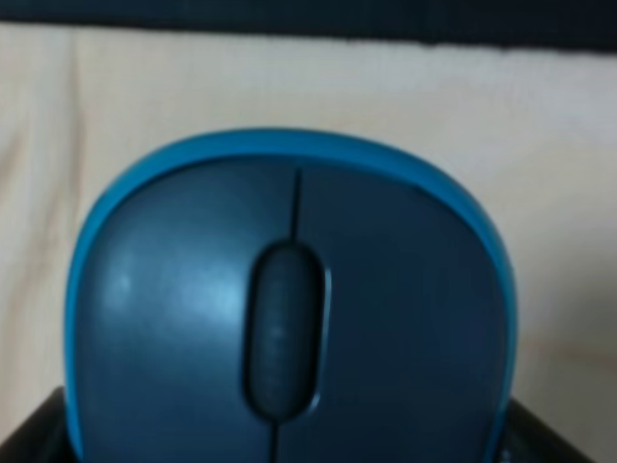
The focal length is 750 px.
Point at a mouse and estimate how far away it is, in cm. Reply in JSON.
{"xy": [291, 347], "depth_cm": 9.2}
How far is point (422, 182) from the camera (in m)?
0.095
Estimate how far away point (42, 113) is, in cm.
29.2
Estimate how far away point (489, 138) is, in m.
0.265
